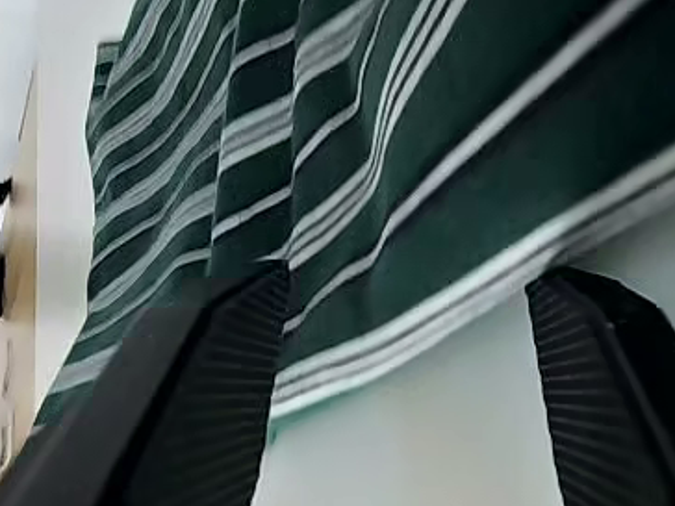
| camera proximity the point at (78, 408) vs the striped hem at (438, 52) | point at (78, 408) |
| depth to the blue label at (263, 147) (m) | blue label not found |
